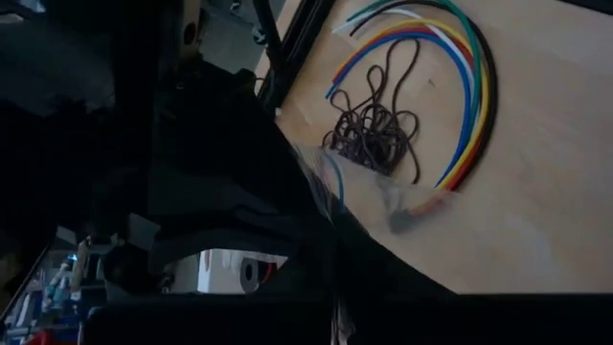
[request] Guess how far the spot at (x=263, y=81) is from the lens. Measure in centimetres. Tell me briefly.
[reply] 59.5 centimeters.
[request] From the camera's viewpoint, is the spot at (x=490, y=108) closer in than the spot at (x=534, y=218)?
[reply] no
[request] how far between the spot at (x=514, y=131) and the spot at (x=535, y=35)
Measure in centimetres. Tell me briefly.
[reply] The distance is about 7.6 centimeters.
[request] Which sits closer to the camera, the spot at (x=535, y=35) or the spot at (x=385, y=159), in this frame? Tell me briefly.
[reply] I'd say the spot at (x=535, y=35).
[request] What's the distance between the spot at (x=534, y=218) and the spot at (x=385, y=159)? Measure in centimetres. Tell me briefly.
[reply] About 15.2 centimeters apart.
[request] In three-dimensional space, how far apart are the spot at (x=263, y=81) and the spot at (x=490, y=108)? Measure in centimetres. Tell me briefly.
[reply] They're about 43.2 centimeters apart.
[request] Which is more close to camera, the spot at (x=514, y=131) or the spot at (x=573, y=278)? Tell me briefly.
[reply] The nearer one is the spot at (x=573, y=278).
